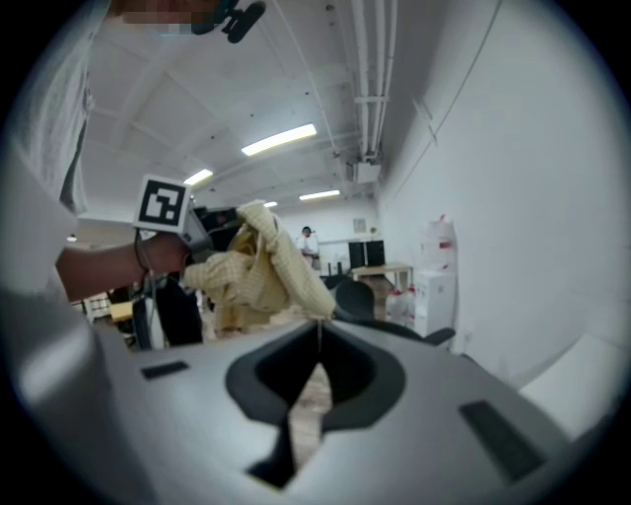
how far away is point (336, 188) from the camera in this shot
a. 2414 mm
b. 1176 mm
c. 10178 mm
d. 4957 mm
d
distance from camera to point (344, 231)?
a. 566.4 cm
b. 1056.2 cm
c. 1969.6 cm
a
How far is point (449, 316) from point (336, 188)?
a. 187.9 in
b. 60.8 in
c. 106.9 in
a
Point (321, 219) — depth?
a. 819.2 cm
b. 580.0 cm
b
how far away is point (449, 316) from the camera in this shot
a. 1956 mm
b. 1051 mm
b
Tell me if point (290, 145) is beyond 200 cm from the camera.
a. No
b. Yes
b
